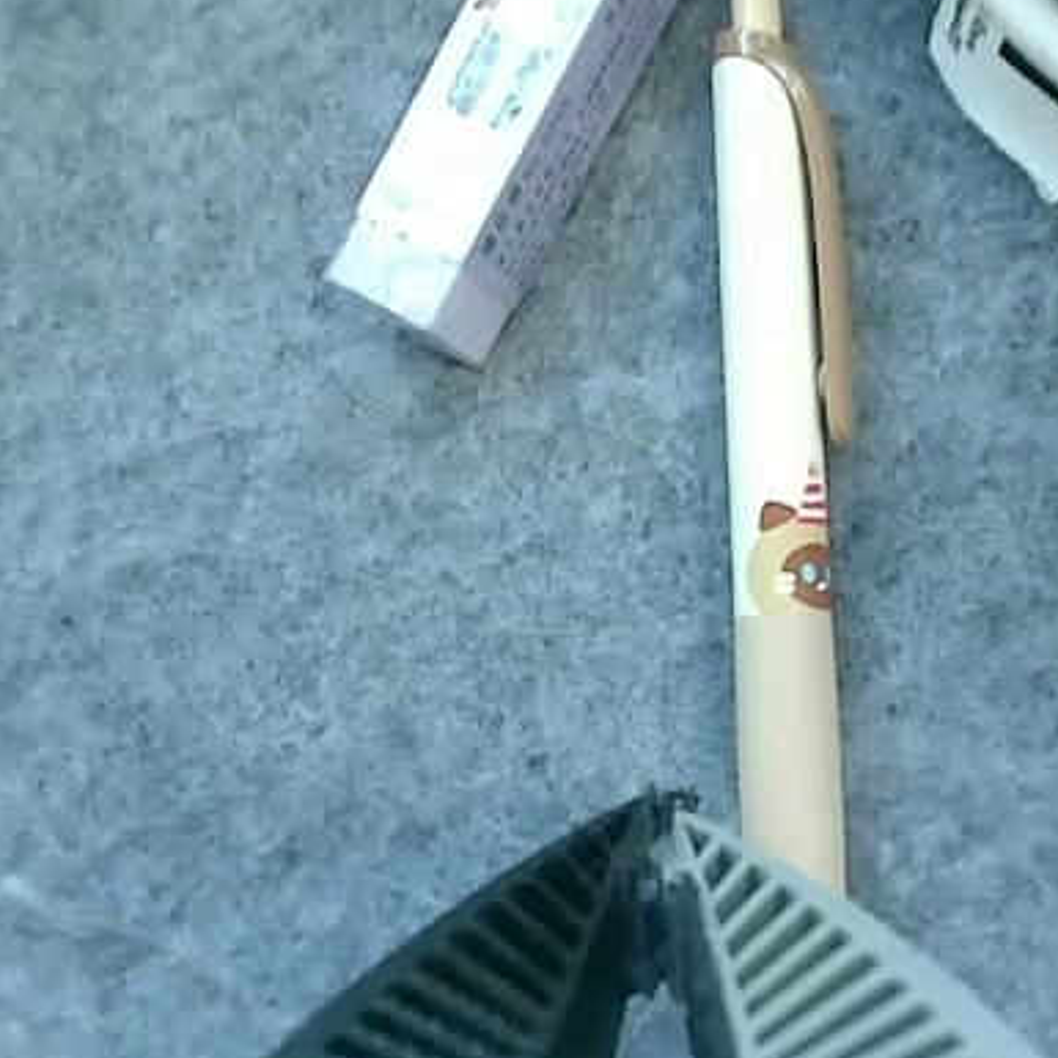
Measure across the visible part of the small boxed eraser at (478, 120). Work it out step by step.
Real size ≈ 2.1 cm
Opposite edges: (419, 90), (587, 177)
Size in the image = sqrt((587 - 419)^2 + (177 - 90)^2) = 189 px
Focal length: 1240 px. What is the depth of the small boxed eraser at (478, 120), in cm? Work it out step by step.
Depth = focal length * real size / size in the image = 1240 * 2.1 / 189 = 13.8 cm
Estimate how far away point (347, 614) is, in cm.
15.1
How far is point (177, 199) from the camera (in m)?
0.163
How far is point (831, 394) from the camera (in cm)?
13.6
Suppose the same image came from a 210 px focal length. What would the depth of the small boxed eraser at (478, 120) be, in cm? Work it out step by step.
Depth = focal length * real size / size in the image = 210 * 2.1 / 189 = 2.3 cm
